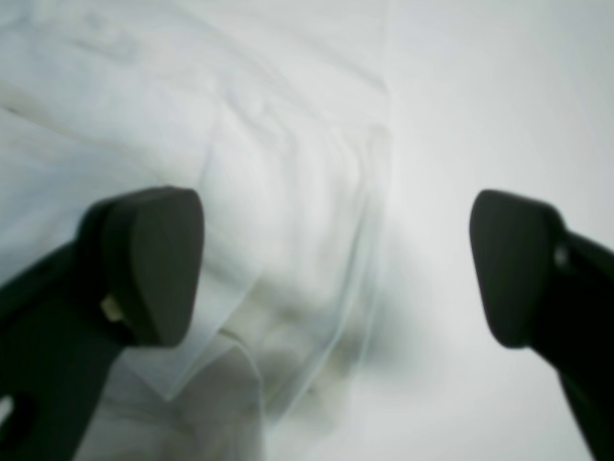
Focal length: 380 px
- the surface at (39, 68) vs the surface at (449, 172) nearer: The surface at (39, 68)
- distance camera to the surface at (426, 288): 8.6 inches
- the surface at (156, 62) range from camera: 7.4 inches
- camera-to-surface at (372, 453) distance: 8.7 inches
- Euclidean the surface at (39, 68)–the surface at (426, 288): 8.9 inches
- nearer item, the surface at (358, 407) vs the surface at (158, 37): The surface at (158, 37)
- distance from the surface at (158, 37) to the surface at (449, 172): 6.7 inches
